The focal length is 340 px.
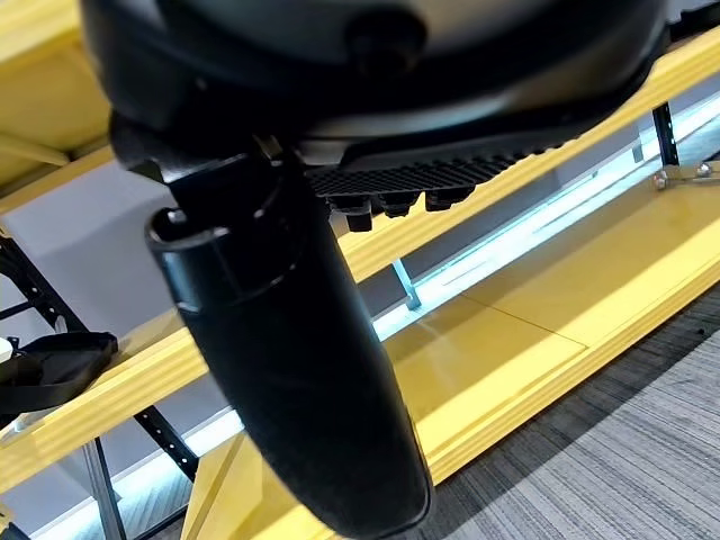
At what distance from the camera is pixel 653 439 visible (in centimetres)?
58.2

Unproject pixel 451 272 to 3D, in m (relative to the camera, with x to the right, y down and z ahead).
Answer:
(0.366, -0.028, 1.334)

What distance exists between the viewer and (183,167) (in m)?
0.06

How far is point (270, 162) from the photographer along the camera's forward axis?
6.3 centimetres

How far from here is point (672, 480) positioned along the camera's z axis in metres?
0.52

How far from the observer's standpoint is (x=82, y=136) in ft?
2.20

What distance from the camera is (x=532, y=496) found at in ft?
1.97

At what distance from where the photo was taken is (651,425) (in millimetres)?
602

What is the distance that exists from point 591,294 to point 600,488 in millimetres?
362

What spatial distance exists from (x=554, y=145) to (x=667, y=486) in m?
0.72

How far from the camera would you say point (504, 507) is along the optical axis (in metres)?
0.60

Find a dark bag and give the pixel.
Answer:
(52, 361)

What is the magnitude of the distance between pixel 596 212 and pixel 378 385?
3.872ft

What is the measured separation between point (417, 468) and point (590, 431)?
2.406ft

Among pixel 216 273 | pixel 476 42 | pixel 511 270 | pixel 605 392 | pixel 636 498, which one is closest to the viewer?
pixel 476 42

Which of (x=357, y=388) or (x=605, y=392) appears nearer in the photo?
(x=357, y=388)

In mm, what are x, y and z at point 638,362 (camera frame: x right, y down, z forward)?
(598, 178, 723)

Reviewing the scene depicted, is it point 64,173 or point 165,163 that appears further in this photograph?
point 64,173
